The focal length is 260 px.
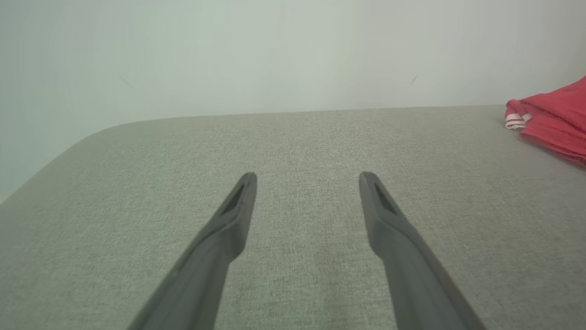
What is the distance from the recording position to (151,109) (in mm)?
553

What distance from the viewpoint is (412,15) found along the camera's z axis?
0.48 metres

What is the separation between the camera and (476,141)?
281 millimetres

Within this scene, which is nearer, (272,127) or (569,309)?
(569,309)

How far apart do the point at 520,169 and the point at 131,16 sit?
626 mm

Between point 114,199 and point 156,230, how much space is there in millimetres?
72

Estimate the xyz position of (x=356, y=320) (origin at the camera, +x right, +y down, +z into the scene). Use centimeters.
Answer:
(3.6, 8.9, 13.9)

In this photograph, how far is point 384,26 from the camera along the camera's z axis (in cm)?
48.6

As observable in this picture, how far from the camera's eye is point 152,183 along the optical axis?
0.26 m

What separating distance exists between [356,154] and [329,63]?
1.047 ft

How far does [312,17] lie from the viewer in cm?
47.7

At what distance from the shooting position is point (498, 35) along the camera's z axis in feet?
1.62

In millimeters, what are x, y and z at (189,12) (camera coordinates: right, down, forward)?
(-184, -274, 467)

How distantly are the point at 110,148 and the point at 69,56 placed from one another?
1.014ft

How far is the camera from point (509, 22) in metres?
0.48

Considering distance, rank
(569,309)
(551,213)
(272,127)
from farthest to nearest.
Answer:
(272,127), (551,213), (569,309)

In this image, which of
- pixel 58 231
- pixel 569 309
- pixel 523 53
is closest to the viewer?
pixel 569 309

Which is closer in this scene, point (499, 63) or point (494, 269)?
point (494, 269)

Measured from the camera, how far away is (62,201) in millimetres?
248

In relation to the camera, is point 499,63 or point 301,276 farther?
point 499,63

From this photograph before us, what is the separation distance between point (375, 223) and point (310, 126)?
0.26m

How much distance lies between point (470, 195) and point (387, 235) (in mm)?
178

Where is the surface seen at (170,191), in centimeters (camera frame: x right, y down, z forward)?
(-11.3, 2.5, 24.1)
